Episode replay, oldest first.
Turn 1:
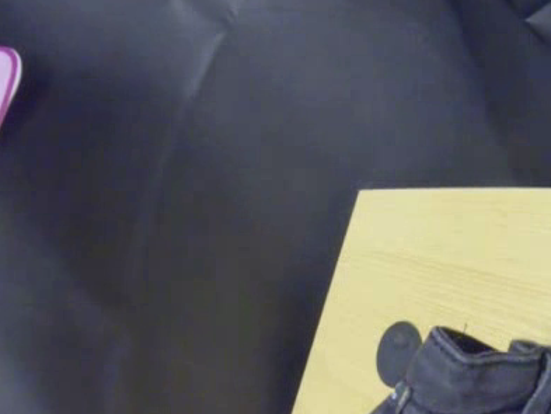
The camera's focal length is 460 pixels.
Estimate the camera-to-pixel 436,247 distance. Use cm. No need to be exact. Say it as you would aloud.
Thirty-two centimetres
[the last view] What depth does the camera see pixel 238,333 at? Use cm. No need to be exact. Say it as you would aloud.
Forty-three centimetres
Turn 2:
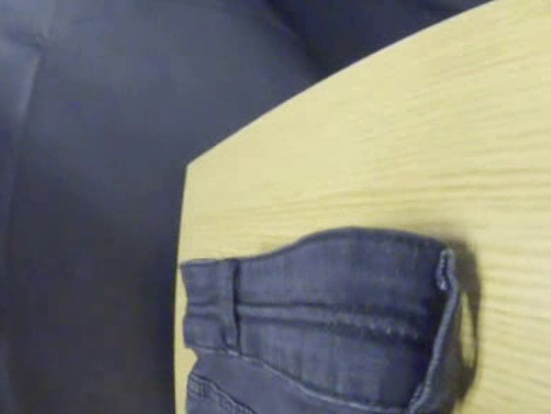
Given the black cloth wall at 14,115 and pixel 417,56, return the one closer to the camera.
Pixel 417,56
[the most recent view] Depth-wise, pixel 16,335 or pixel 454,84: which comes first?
Pixel 454,84
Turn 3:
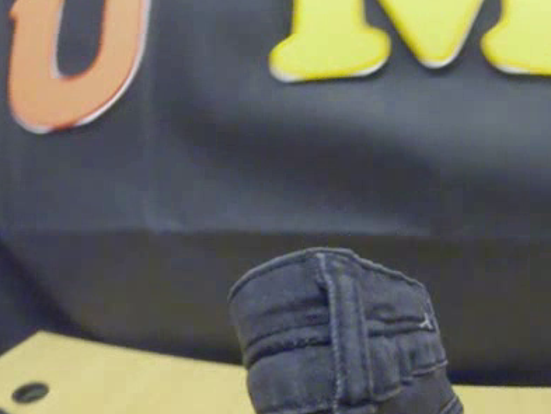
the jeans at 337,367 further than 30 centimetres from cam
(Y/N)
N
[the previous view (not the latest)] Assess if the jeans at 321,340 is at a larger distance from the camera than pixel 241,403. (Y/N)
N
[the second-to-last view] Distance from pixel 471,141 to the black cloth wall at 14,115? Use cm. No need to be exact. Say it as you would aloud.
Forty-six centimetres
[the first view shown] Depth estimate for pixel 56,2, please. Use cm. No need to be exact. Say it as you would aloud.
Thirty-six centimetres
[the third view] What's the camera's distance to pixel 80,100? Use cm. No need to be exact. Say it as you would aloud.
Fifty-three centimetres
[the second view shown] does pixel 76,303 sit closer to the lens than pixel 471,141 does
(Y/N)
N
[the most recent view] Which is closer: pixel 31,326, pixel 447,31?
Pixel 447,31
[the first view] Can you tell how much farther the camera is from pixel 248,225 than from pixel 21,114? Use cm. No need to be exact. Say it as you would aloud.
Nine centimetres
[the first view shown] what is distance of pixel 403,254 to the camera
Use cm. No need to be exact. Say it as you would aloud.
Thirty-five centimetres
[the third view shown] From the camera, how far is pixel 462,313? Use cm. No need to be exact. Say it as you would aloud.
Forty centimetres
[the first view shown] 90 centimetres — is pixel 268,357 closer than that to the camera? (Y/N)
Y
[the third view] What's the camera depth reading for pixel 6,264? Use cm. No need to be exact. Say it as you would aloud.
Sixty-five centimetres
